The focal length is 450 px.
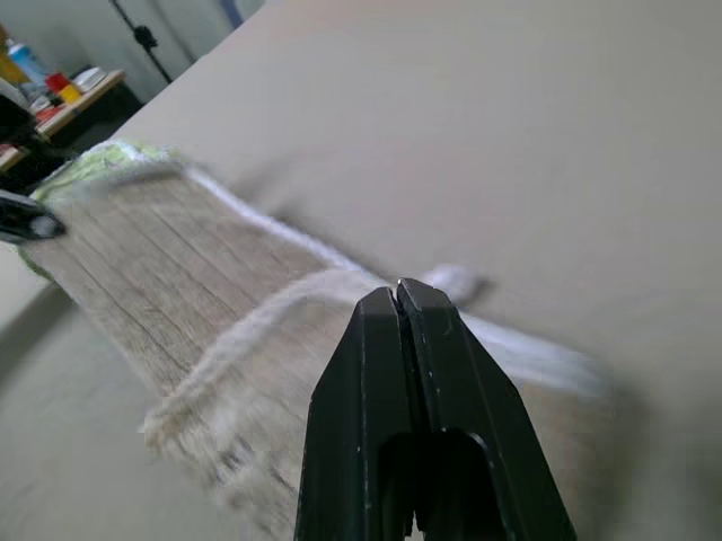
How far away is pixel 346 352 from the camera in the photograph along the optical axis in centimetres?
7.2

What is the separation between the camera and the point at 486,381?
0.07m

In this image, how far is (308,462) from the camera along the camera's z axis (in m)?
0.06

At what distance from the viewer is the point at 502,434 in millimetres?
59

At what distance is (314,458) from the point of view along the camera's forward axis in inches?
2.32

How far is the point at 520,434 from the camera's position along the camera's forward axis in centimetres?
6.0

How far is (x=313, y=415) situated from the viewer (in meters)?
0.07

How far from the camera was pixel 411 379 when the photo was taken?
6.8cm

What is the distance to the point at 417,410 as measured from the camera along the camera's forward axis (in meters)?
0.06
